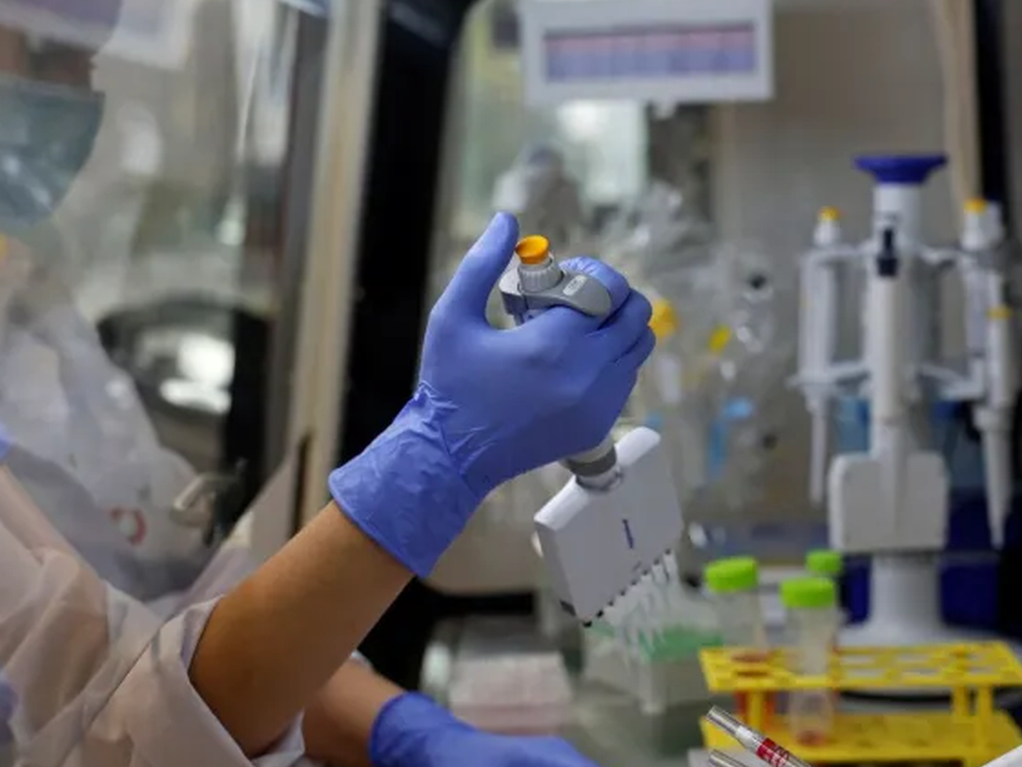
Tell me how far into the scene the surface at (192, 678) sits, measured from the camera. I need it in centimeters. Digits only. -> 106.4
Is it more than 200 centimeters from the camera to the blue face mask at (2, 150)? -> No.
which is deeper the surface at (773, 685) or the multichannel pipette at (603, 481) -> surface at (773, 685)
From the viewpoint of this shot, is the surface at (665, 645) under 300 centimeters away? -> Yes.
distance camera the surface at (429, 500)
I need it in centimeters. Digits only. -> 102.7
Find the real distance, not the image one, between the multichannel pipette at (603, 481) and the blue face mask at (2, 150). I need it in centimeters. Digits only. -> 36.9
